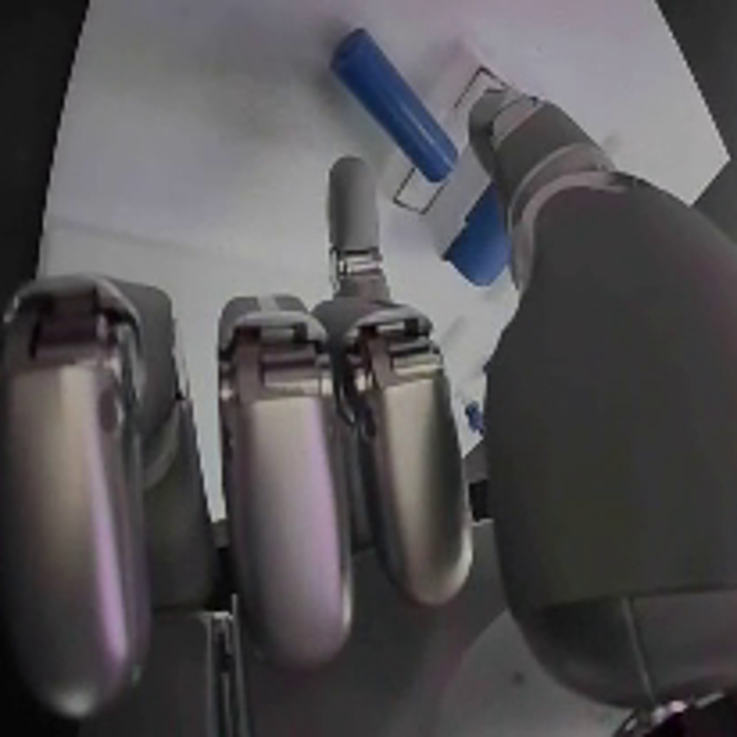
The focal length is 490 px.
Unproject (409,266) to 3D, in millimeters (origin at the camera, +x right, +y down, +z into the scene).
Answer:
(20, -40, 234)

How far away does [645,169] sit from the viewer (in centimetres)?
24.9

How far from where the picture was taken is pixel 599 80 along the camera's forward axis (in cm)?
18.5

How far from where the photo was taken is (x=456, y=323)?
0.956 feet

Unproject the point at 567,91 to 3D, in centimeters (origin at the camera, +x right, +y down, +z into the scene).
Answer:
(8.7, -9.9, 18.5)

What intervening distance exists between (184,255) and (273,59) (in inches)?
2.86

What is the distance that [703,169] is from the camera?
0.918ft

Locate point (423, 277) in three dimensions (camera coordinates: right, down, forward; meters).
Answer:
(0.029, -0.038, 0.246)

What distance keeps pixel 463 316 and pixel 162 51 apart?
0.688 feet

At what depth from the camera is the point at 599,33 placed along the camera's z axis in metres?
0.166

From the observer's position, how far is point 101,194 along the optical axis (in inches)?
5.82

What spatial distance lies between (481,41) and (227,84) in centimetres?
9.2

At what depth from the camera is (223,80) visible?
5.34 inches

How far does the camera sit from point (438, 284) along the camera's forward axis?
254mm

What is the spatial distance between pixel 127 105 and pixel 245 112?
0.125ft

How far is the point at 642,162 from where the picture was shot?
0.242m
